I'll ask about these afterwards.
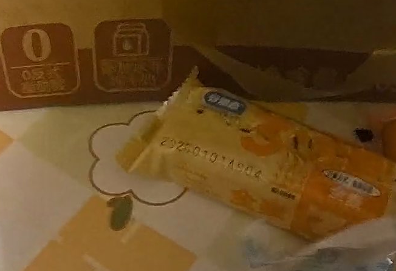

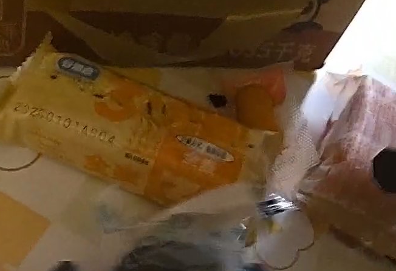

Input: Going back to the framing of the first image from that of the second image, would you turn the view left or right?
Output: left
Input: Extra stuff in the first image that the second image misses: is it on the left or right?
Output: left
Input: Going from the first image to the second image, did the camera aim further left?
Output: no
